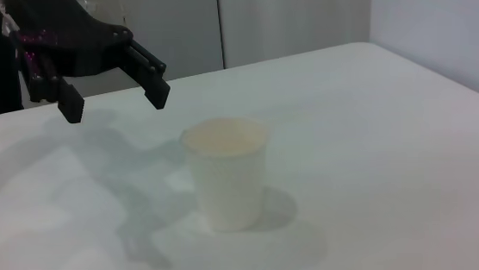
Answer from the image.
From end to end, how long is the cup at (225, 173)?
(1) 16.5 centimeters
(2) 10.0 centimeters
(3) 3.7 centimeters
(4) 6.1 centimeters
(2) 10.0 centimeters
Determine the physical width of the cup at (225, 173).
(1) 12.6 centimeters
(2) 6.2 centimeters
(2) 6.2 centimeters
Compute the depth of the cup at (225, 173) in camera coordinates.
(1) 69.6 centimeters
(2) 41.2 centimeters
(2) 41.2 centimeters
